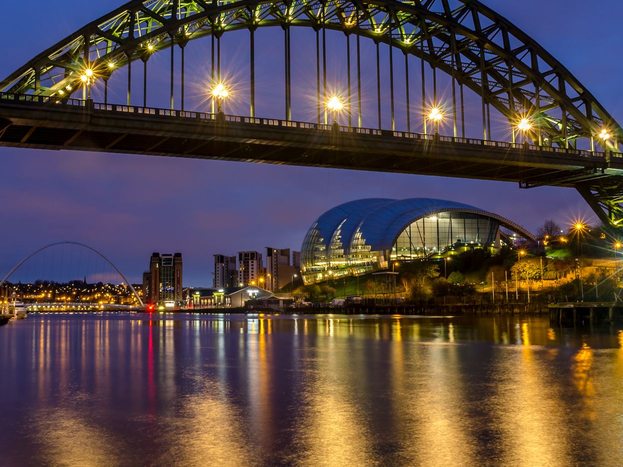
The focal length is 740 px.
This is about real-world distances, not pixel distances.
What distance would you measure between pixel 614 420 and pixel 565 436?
245 cm

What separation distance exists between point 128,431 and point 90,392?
825cm

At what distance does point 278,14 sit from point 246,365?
1345 inches

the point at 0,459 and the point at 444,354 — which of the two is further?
the point at 444,354

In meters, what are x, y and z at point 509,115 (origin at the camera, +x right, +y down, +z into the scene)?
(17.62, -10.51, 66.09)

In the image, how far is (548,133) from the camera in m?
68.2

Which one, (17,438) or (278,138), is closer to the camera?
(17,438)

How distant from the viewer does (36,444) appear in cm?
1505

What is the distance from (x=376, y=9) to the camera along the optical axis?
205 ft

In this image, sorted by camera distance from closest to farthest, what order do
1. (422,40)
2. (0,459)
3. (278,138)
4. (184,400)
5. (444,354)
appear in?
(0,459) → (184,400) → (444,354) → (278,138) → (422,40)

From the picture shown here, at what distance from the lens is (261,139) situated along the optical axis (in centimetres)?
5266

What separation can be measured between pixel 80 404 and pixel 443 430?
10683 millimetres

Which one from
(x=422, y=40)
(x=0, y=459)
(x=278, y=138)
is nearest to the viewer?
(x=0, y=459)

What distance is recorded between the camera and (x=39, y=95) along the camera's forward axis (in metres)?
46.0

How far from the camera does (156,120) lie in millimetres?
49383

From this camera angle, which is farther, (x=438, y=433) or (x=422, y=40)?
(x=422, y=40)

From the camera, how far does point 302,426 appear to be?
16.7 metres

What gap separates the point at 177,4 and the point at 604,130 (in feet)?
128

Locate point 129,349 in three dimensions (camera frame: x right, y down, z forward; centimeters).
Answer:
(-1205, 761, 4918)

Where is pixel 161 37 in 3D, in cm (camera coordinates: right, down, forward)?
(-1103, -1441, 5393)

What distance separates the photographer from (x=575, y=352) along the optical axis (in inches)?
1445

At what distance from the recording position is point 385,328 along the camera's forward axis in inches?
2872

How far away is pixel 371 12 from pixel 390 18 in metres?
1.67
